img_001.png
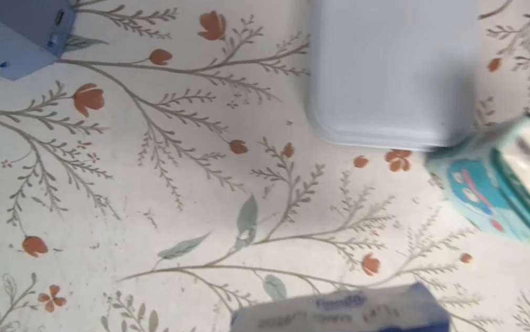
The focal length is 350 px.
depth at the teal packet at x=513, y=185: 12.4 cm.
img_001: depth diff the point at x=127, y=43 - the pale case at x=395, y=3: 3.6 cm.
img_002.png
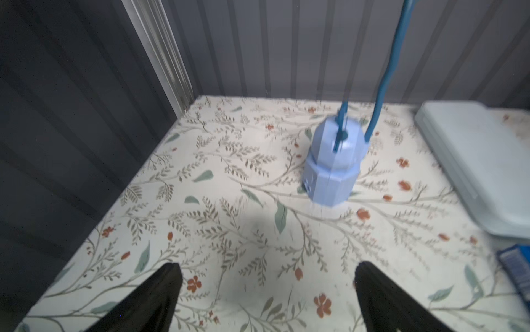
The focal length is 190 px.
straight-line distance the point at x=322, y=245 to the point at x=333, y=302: 5.0 cm.
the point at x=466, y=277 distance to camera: 17.6 cm.
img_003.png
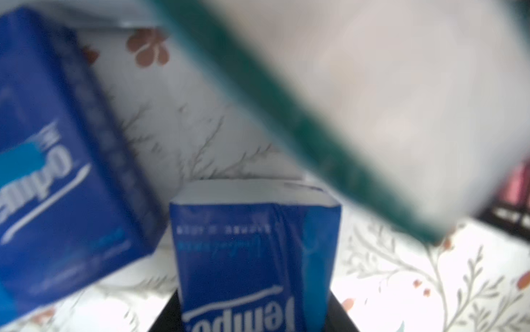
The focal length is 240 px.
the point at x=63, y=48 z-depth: 6.5 cm.
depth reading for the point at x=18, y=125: 5.8 cm.
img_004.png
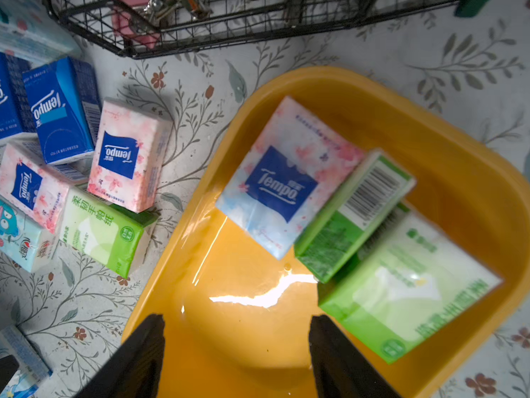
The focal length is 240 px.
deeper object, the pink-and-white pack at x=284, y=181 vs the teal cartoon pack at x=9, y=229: The teal cartoon pack.
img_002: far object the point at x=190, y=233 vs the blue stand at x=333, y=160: The point at x=190, y=233.
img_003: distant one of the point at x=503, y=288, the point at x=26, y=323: The point at x=503, y=288.
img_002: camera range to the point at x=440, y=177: 24.7 cm.
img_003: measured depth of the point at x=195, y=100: 9.0 cm.
